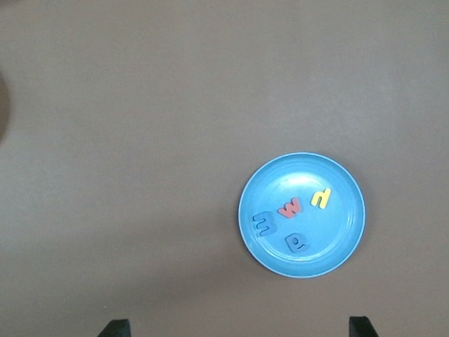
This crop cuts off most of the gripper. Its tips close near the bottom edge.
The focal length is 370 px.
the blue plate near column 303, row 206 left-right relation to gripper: Right.
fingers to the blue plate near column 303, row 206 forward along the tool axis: 43.0 centimetres.
